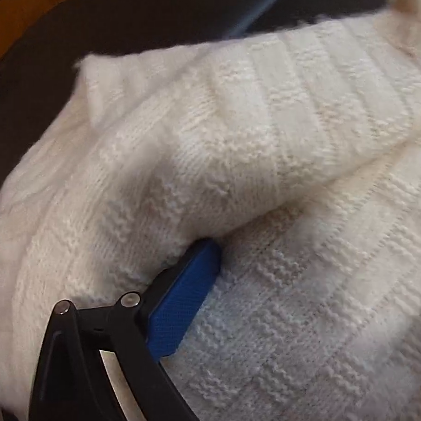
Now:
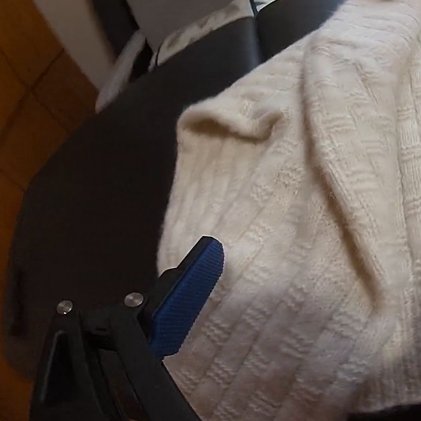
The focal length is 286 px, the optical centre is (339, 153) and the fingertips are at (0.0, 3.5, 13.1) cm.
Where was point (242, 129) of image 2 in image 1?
[92, 121]
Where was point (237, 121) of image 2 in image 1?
[95, 109]
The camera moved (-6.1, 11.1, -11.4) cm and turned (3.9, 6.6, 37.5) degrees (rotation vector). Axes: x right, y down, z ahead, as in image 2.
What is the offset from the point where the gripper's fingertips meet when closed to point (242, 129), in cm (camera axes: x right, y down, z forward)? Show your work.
In image 1: (92, 121)
Lens distortion: too large to triangulate
Estimated depth ≈ 23.1 cm
Right of the camera ≈ -8.3 cm
Down from the camera ≈ -2.0 cm
Offset = (right, down, depth) − fingertips = (-8.3, -2.0, 23.1) − (0.0, 3.5, 13.1) = (-8.3, -5.5, 10.0) cm
Would the fingertips close on that exact spot? no
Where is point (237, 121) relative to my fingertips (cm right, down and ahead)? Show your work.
In image 1: (95, 109)
Lens distortion: too large to triangulate
Estimated depth ≈ 23.5 cm
Right of the camera ≈ -8.9 cm
Down from the camera ≈ -2.7 cm
Offset = (right, down, depth) − fingertips = (-8.9, -2.7, 23.5) − (0.0, 3.5, 13.1) = (-8.9, -6.2, 10.4) cm
Would the fingertips close on that exact spot? no
